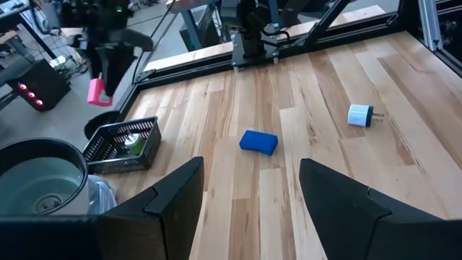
required jaw opening for the blue block @ [257, 141] = 34 mm
the blue block @ [257, 141] real-world length = 63 mm
the blue block @ [257, 141] distance from the pink charger block @ [98, 98] = 273 mm
distance camera to the blue block @ [257, 141] = 412 mm
